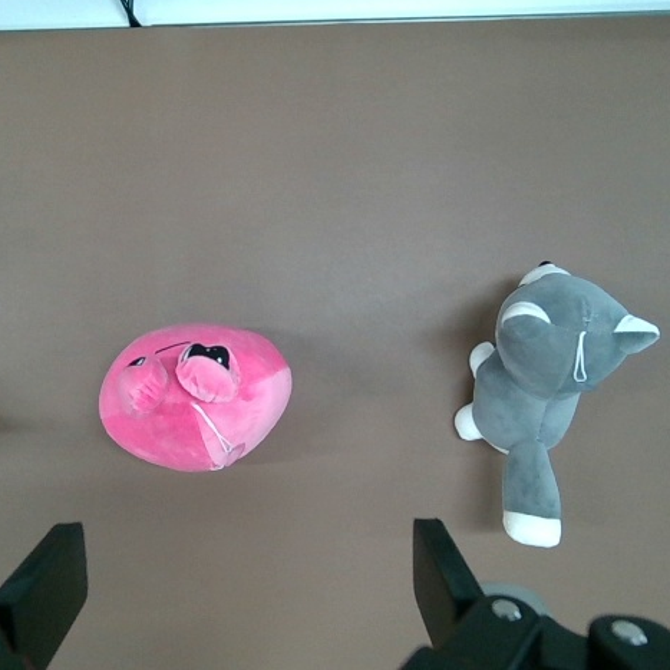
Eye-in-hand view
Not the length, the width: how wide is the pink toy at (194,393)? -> 181mm.
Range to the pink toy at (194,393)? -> 462mm.
